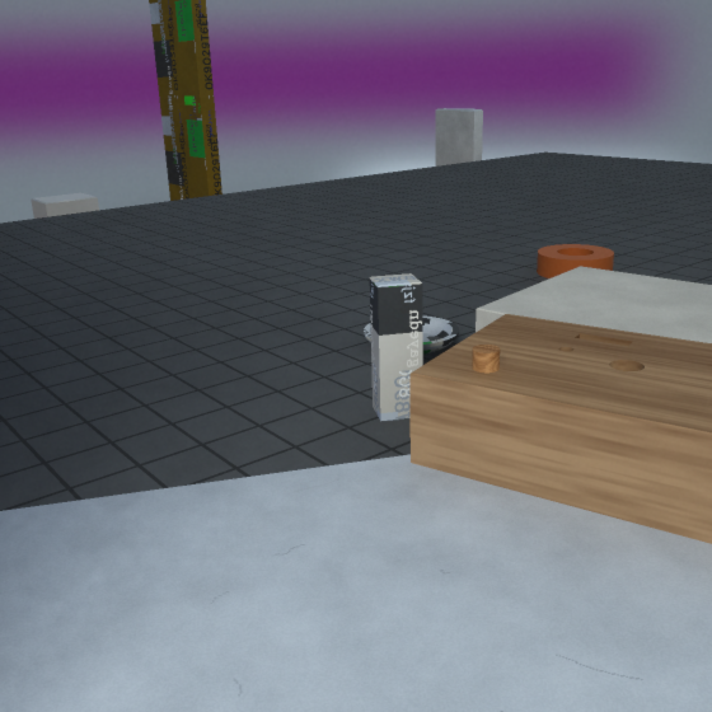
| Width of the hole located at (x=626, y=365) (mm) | 15 |
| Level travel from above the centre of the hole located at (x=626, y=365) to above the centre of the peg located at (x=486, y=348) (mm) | 65 |
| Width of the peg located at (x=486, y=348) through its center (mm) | 13 |
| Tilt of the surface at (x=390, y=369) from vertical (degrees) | 0 |
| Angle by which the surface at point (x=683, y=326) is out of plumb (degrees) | 90 |
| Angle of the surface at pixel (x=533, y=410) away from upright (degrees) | 0 |
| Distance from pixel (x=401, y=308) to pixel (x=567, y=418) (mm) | 114 |
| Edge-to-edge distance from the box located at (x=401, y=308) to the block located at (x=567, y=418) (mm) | 21 |
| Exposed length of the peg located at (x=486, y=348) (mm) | 10 |
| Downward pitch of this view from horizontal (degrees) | 20 |
